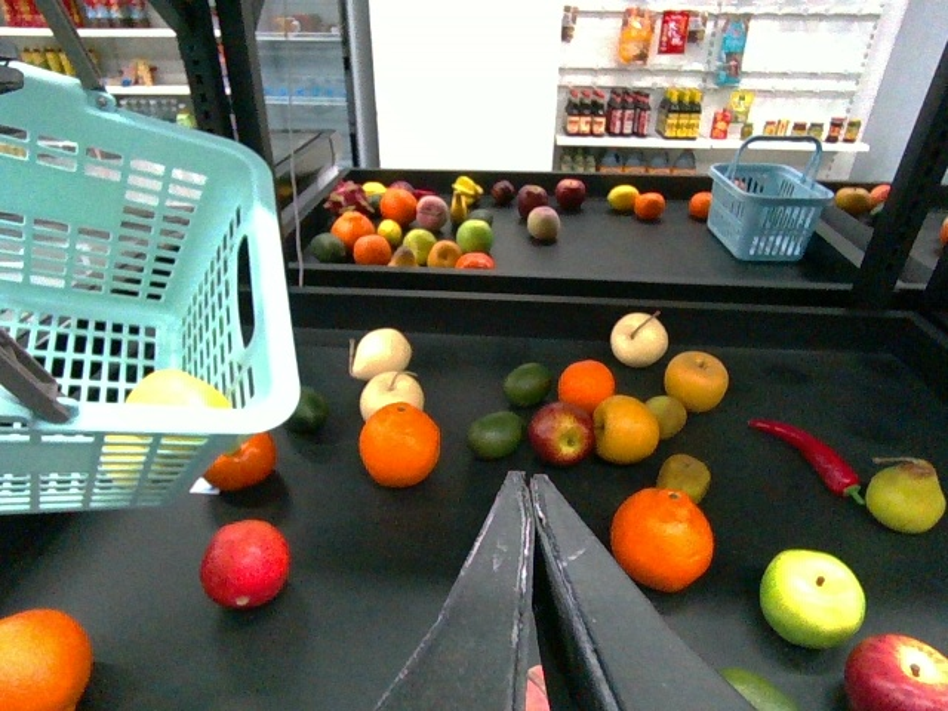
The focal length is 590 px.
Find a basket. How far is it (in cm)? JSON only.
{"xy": [150, 224], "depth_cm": 52.2}
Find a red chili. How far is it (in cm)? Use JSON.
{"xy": [808, 452], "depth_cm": 76.5}
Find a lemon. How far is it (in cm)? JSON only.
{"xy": [175, 393], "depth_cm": 42.8}
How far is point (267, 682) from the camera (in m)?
0.521
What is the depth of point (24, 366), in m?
0.283
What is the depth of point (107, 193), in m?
0.493
